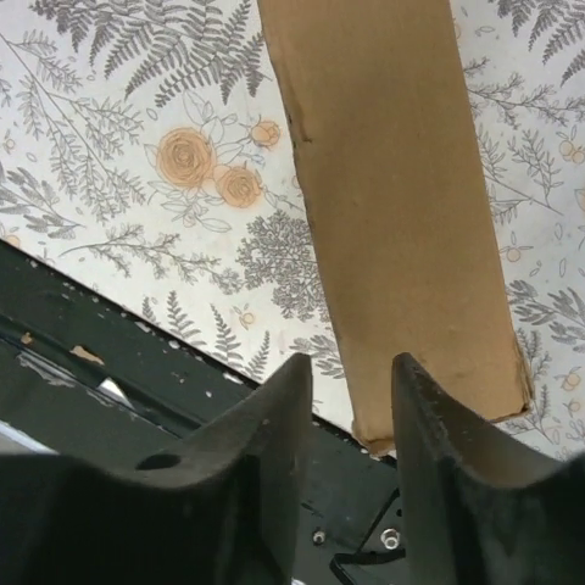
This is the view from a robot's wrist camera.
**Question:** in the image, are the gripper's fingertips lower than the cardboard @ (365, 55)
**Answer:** Yes.

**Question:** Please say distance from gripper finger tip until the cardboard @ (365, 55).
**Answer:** 0.096 meters.

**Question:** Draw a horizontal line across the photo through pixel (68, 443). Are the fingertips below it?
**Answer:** No.

